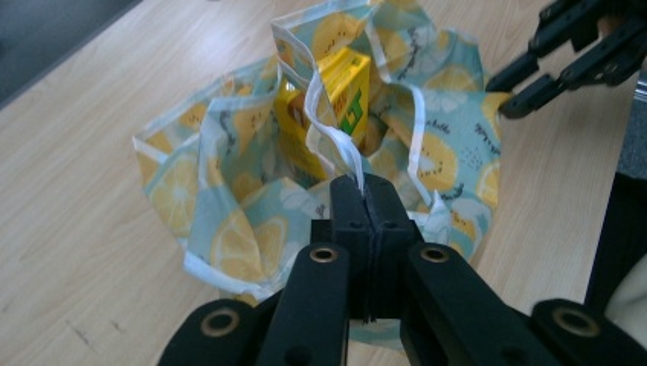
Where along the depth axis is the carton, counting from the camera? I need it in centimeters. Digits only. 22.3
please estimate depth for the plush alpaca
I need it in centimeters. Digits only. not in the image
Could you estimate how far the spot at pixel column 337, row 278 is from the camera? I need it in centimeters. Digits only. 6.7
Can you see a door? no
